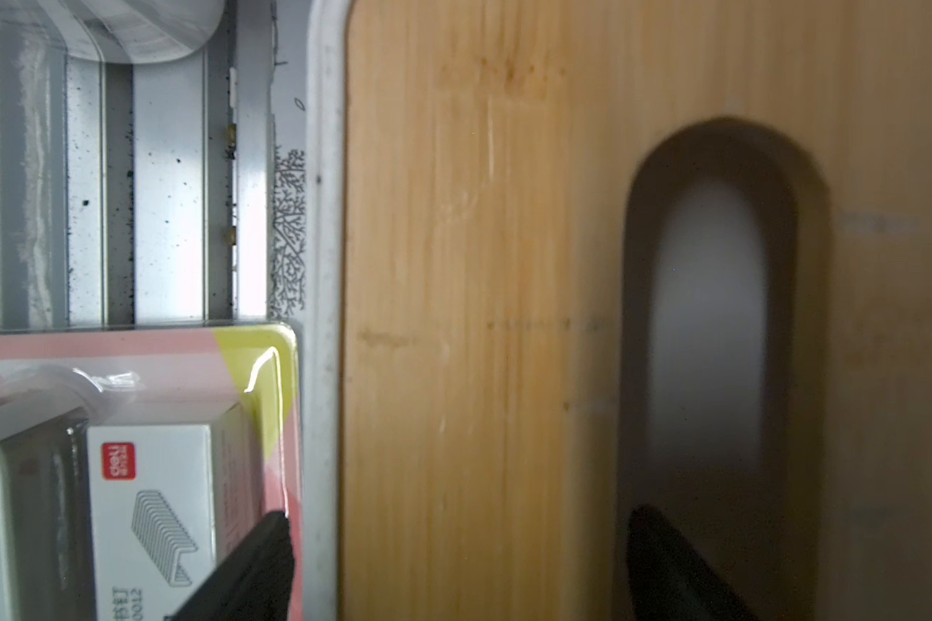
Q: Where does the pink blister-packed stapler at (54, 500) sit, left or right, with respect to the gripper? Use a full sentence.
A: In the photo, the pink blister-packed stapler at (54, 500) is found to the left of the gripper.
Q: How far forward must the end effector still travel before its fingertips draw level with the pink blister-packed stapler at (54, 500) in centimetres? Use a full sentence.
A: In the pointing direction, the distance still to close between the jaws and the pink blister-packed stapler at (54, 500) is 1.5cm.
